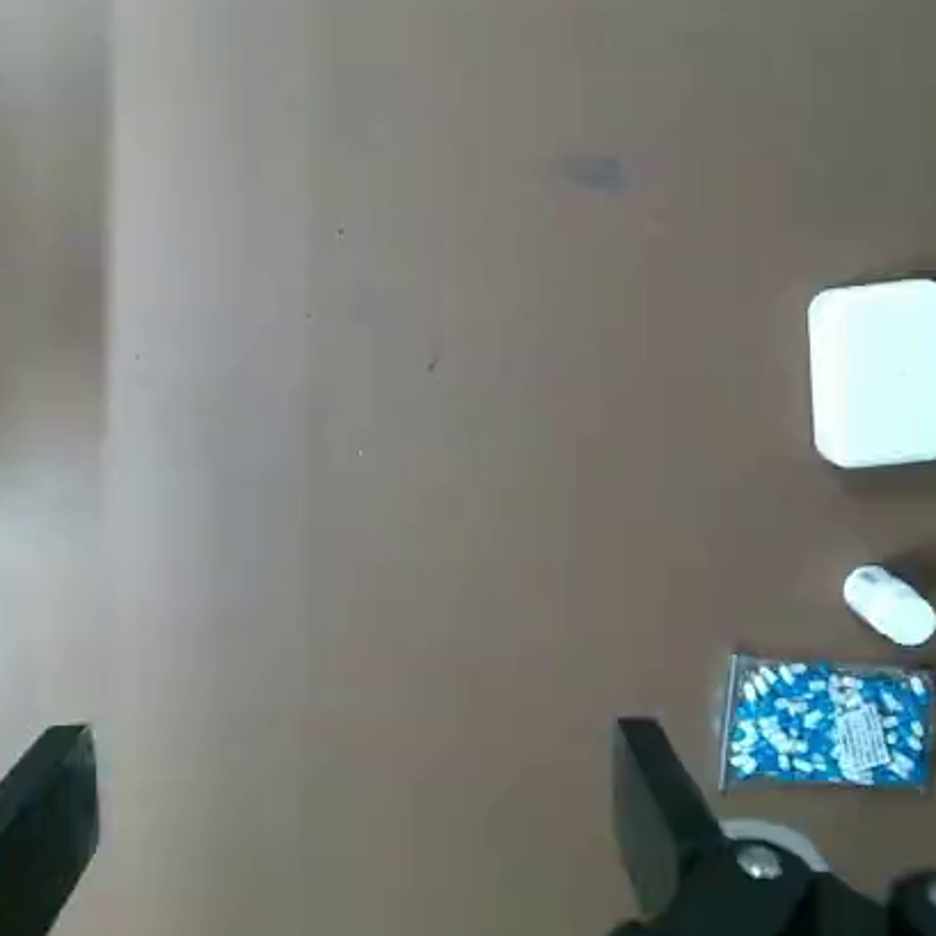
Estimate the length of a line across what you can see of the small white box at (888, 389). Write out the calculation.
Real span ~ 10.5 cm
Endpoints: (884, 285), (892, 464)
Apparent span = sqrt((892 - 884)**2 + (464 - 285)**2) = 179 px
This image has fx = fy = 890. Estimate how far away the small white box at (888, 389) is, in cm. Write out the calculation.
Depth = focal length * real span / apparent span = 890 * 10.5 / 179 = 52.2 cm
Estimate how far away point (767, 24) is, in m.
0.523
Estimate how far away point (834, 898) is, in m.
0.095
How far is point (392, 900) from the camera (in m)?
0.619
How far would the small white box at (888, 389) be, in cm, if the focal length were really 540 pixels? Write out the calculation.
Depth = focal length * real span / apparent span = 540 * 10.5 / 179 = 31.7 cm
